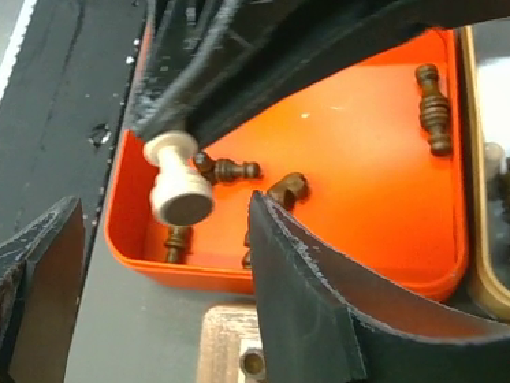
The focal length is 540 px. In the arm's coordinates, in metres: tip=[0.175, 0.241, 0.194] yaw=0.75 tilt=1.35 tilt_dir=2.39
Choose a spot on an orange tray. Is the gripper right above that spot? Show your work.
Orange tray: pixel (387, 201)
Where the gripper would land: (165, 214)
Error right in the image ≈ 0.073 m
Error up in the image ≈ 0.059 m
Image right, in the arm's axes = (cos(yaw), sin(yaw)) = (cos(0.75), sin(0.75)) = (0.732, 0.682)
Image up, in the arm's axes = (-sin(yaw), cos(yaw)) = (-0.682, 0.732)
Move = error right × image right + error up × image up = 0.073 × (0.732, 0.682) + 0.059 × (-0.682, 0.732) = (0.013, 0.093) m
Target = tip + move = (0.175, 0.241) + (0.013, 0.093) = (0.188, 0.334) m
Distance to move = √(0.013² + 0.093²) = 0.094 m
Lined up (within 0.02 m)? 0.094 ≥ 0.02, so no
